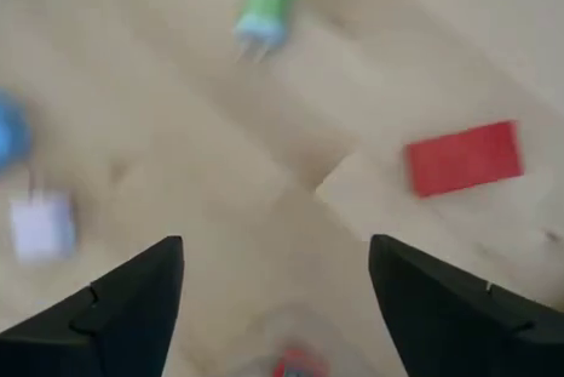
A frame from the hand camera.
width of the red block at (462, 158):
3.6 centimeters
